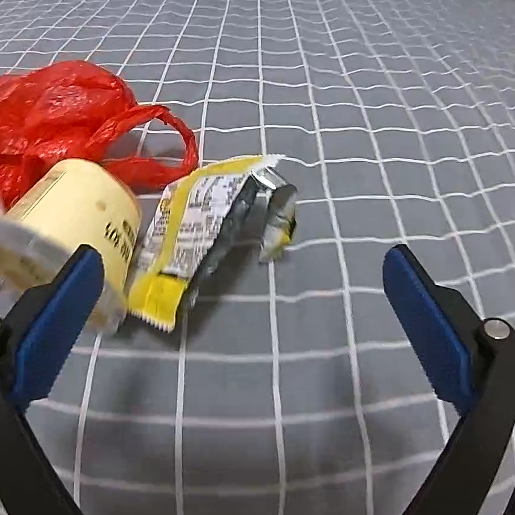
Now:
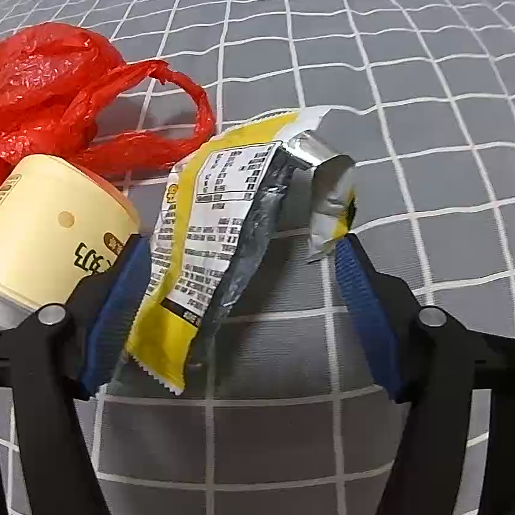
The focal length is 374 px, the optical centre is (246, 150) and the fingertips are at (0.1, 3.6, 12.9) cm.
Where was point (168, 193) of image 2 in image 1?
[161, 204]
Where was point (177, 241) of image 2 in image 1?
[169, 235]
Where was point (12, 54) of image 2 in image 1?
[55, 80]
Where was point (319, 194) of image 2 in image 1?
[272, 211]
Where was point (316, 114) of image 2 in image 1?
[275, 158]
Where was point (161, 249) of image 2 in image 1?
[153, 243]
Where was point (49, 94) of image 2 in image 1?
[83, 117]
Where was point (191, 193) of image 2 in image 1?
[184, 202]
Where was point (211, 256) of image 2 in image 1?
[199, 240]
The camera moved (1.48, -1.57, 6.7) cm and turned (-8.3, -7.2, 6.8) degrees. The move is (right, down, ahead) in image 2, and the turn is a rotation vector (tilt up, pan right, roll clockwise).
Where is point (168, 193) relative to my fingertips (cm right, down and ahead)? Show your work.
Same point in image 1: (161, 204)
Lens distortion: small
With the camera's turn undone = (161, 204) rotated by (8.3, 7.2, -6.8) degrees = (214, 156)
Disparity in x = 214 − 168 = 46 px
Pixels from centre = 214 − 246 = -32 px
Depth = (focal length × move right − pixels from centre × move ahead) / disparity = (374 × 1.48 − (-32) × 6.7) / 46 = (553.52 − (-214.4)) / 46 = 767.92 / 46 = 16.7 cm
Right of the camera = (x − centre x) × depth / focal length = (168 − 246) × 16.7 / 374 = -3.5 cm
Down from the camera = (y − centre y) × depth / focal length = (193 − 150) × 16.7 / 374 = 1.9 cm
From the fingertips = (right, down, depth) − fingertips = (-3.5, 1.9, 16.7) − (0.1, 3.6, 12.9) = (-3.6, -1.7, 3.8) cm
Between the fingers? no
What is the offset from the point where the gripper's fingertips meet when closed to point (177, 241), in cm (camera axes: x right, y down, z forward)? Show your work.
Same point in image 1: (169, 235)
Lens distortion: small
With the camera's turn undone = (169, 235) rotated by (8.3, 7.2, -6.8) degrees = (225, 184)
Disparity in y = 184 − 241 = -57 px
Pixels from centre = 184 − 150 = 34 px
Depth = (focal length × move down − pixels from centre × move ahead) / disparity = (374 × (-1.57) − 34 × 6.7) / (-57) = (-587.18 − 227.8) / (-57) = -814.98 / (-57) = 14.3 cm
Right of the camera = (x − centre x) × depth / focal length = (177 − 246) × 14.3 / 374 = -2.6 cm
Down from the camera = (y − centre y) × depth / focal length = (241 − 150) × 14.3 / 374 = 3.5 cm
From the fingertips = (right, down, depth) − fingertips = (-2.6, 3.5, 14.3) − (0.1, 3.6, 12.9) = (-2.7, -0.1, 1.4) cm
Between the fingers? maybe
